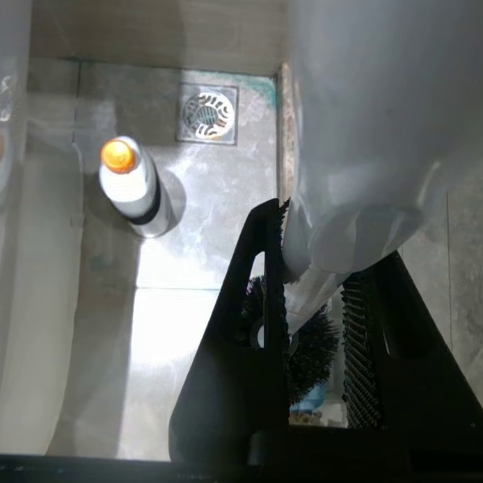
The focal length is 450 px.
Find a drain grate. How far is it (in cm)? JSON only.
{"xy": [206, 113], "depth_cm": 75.6}
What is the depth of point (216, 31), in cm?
63.8
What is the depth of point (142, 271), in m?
0.714
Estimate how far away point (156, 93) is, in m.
0.750
